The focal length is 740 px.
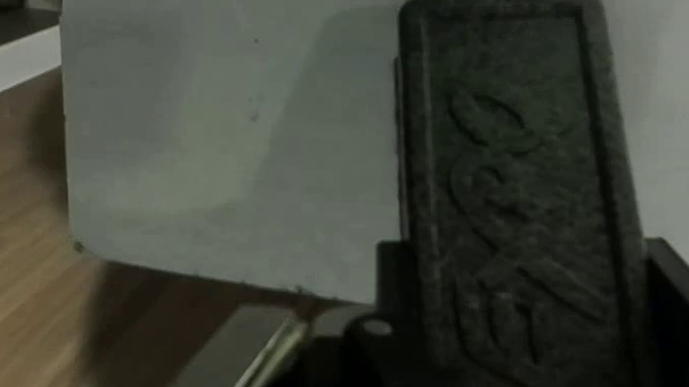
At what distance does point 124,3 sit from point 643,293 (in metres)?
0.19

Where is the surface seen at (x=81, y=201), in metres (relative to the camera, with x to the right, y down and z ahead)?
(-0.090, 0.003, 0.264)

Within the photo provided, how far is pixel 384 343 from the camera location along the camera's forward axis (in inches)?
4.62

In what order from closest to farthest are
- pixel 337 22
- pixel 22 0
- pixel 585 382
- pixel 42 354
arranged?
pixel 585 382, pixel 337 22, pixel 42 354, pixel 22 0

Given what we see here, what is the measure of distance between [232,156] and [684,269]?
145mm

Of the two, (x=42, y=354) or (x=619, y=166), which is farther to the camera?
(x=42, y=354)

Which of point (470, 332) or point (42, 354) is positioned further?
point (42, 354)

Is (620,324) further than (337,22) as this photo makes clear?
No

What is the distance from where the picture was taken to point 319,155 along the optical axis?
231 millimetres

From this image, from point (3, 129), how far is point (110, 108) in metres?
0.65

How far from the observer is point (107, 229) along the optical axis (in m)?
0.26

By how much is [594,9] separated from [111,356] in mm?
406

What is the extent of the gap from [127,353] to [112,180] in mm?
266

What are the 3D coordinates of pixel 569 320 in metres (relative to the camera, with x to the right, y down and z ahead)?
(0.045, 0.025, 0.144)

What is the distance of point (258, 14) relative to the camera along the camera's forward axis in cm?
23.2

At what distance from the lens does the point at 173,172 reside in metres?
0.25

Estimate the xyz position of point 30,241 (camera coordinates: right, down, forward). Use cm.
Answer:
(-25.2, 3.9, 61.9)

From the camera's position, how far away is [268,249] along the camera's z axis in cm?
23.9

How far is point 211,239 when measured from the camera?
0.808 feet

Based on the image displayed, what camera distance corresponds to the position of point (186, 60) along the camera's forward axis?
243mm

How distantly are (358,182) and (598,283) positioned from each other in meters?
0.10

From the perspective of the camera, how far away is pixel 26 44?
1149 mm

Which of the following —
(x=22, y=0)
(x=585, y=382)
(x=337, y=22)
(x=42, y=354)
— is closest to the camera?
(x=585, y=382)
